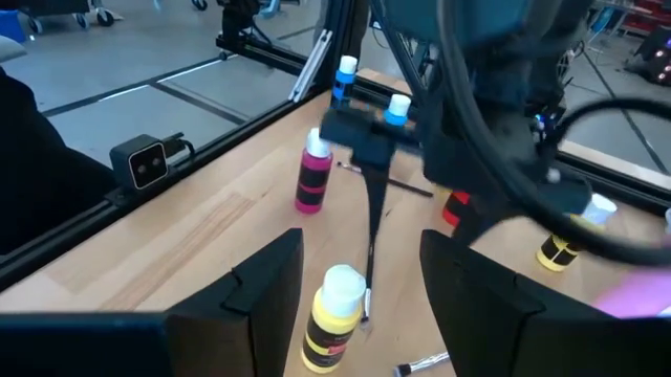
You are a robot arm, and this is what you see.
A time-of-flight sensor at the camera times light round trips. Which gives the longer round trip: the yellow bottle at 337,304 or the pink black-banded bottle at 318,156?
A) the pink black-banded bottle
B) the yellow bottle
A) the pink black-banded bottle
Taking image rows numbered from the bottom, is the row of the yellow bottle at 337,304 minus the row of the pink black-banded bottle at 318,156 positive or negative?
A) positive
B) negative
B) negative
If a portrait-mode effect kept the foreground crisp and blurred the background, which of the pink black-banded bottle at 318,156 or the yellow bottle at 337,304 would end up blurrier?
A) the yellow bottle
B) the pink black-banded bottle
B) the pink black-banded bottle
